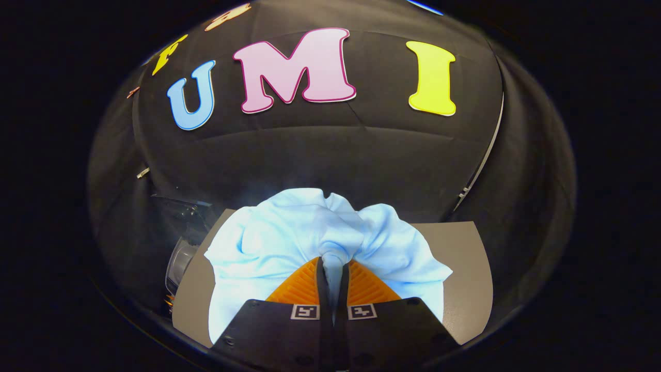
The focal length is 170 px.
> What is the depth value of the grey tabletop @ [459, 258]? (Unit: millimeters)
165 mm.
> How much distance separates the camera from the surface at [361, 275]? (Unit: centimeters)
10.8 cm.
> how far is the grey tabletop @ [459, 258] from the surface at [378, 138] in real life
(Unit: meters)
0.411 m.
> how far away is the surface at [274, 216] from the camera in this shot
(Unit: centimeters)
17.9 cm.
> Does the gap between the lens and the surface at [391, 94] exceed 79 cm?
No.
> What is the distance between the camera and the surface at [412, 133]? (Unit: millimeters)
432 mm.
